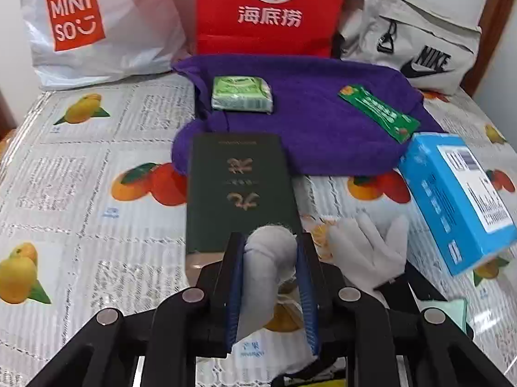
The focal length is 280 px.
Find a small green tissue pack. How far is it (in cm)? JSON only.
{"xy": [241, 93], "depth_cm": 33.0}
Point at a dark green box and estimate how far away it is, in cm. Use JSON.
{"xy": [239, 190], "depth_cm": 19.7}
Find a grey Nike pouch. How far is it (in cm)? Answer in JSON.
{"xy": [412, 38], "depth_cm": 42.3}
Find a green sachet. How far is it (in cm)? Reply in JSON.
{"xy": [380, 112], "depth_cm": 38.7}
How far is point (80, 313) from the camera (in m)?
0.165
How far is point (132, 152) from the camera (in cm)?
28.5
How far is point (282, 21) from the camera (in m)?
0.396
